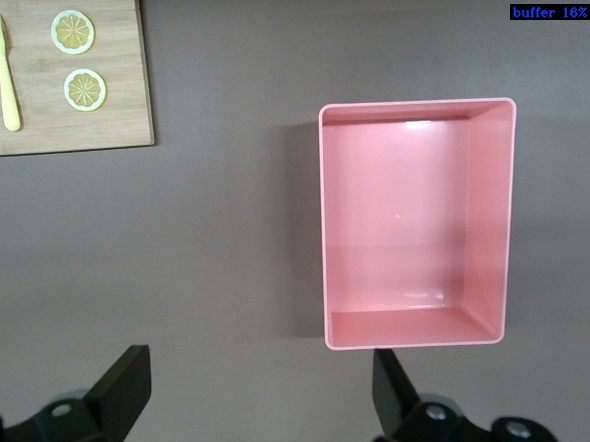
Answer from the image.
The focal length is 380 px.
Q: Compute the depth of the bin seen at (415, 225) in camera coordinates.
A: Roughly 587 millimetres.
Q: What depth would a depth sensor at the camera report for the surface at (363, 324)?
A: Roughly 573 millimetres.
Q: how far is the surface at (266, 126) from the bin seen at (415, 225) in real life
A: Roughly 273 millimetres.
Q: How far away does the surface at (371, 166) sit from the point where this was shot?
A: Roughly 572 millimetres.
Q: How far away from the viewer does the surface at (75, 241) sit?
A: Roughly 587 millimetres.
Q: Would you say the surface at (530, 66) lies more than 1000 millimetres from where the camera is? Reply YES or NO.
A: NO.
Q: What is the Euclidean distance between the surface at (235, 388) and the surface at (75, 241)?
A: Roughly 350 millimetres.
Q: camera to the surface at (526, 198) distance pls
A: Roughly 580 millimetres.
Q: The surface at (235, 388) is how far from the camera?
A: Roughly 631 millimetres.
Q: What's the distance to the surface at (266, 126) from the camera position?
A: Roughly 561 millimetres.
